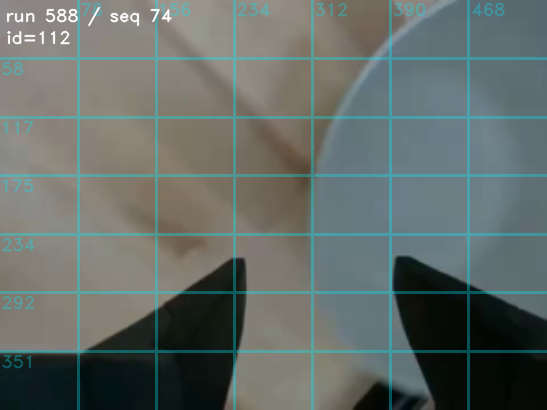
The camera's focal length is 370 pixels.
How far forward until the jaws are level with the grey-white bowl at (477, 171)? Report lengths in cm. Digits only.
11.6
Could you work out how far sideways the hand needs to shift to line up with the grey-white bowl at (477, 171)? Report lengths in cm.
10.3 right
